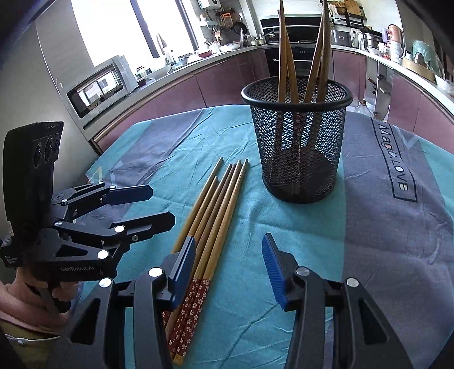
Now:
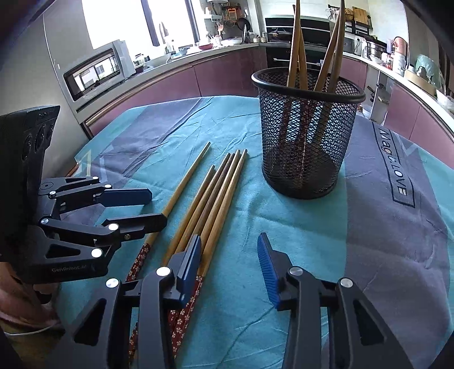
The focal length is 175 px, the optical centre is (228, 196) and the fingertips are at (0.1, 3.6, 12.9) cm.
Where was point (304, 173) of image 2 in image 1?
[300, 180]
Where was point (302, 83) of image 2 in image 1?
[293, 91]
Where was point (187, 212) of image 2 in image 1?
[195, 222]
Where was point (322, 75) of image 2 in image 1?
[311, 81]
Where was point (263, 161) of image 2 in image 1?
[262, 170]
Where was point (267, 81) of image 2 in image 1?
[257, 94]
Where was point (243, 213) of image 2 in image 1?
[245, 220]
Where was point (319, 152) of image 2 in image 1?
[314, 157]
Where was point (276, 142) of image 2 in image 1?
[272, 152]
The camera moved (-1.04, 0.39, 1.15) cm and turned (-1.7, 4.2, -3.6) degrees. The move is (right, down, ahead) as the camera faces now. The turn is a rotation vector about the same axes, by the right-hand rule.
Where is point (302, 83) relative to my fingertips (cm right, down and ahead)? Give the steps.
Match in image 1: (293, 91)
Lens distortion: too large to triangulate
Depth ≈ 12.2 cm
Right of the camera ≈ 6.7 cm
Down from the camera ≈ -10.1 cm
Offset = (right, down, depth) − fingertips = (6.7, -10.1, 12.2) − (0.1, 3.6, 12.9) = (6.6, -13.7, -0.7) cm
Would closing now pinch that exact spot? no
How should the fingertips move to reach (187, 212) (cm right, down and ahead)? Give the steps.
Match in image 1: (195, 222)
Lens distortion: small
Corrected for the turn = (195, 222) rotated by (1.7, -4.2, 3.6) degrees = (180, 215)
Parallax in x = 180 − 187 = -7 px, too small to triangulate
Depth ≈ 15.3 cm
Right of the camera = (x − centre x) × depth ÷ focal length = (187 − 228) × 15.3 ÷ 175 = -3.6 cm
Down from the camera = (y − centre y) × depth ÷ focal length = (212 − 196) × 15.3 ÷ 175 = 1.4 cm
Offset = (right, down, depth) − fingertips = (-3.6, 1.4, 15.3) − (0.1, 3.6, 12.9) = (-3.7, -2.2, 2.4) cm
Would closing now pinch that exact spot? no
